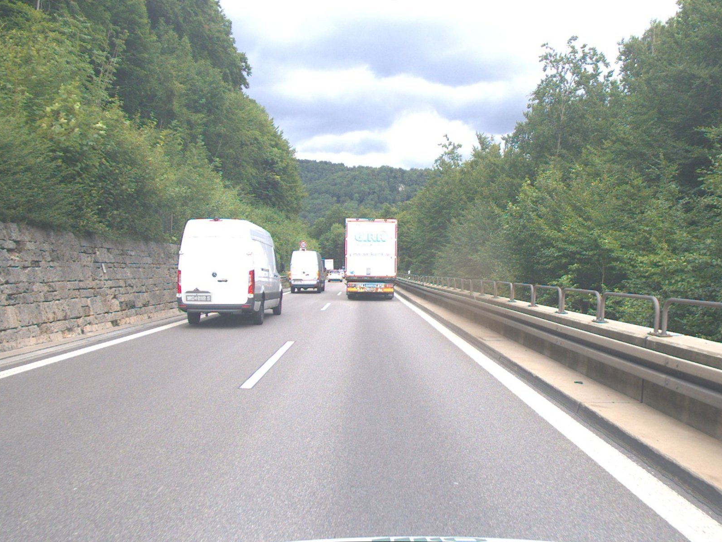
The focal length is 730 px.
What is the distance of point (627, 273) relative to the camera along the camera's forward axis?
78.8 ft

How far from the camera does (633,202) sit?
25.3 meters

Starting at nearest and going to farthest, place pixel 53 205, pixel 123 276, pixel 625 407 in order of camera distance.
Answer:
pixel 625 407
pixel 53 205
pixel 123 276

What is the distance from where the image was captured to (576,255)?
27.1 meters

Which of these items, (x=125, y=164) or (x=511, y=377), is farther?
(x=125, y=164)

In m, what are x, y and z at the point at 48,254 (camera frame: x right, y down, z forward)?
(-6.52, -0.34, 15.49)

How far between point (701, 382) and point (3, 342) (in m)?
11.2

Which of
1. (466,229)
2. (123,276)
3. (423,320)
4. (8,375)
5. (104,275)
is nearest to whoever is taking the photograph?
(8,375)

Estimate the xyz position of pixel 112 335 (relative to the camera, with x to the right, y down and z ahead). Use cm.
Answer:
(-562, 139, 1674)

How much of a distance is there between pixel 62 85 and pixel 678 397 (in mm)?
16212

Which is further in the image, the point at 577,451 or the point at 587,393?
the point at 587,393

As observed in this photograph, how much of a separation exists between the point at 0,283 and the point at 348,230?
22900 millimetres

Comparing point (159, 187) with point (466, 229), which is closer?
point (159, 187)

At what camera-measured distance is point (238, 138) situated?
257ft

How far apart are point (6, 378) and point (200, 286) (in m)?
7.13

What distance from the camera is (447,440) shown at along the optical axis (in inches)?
258

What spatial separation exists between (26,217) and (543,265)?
21.1 m

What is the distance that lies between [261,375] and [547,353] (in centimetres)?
485

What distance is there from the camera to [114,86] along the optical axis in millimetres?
19390

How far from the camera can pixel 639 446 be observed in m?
6.17

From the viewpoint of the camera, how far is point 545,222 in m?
28.4

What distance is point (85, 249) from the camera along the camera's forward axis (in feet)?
57.8

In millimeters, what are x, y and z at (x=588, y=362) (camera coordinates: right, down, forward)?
(3161, 1214, 10015)
